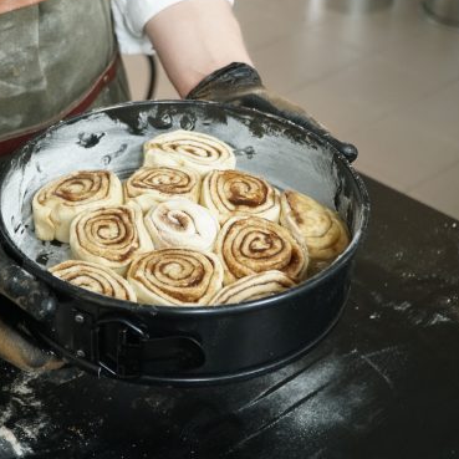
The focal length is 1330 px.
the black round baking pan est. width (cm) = 25.5
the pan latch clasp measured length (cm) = 7.4
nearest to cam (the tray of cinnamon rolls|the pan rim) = pan rim
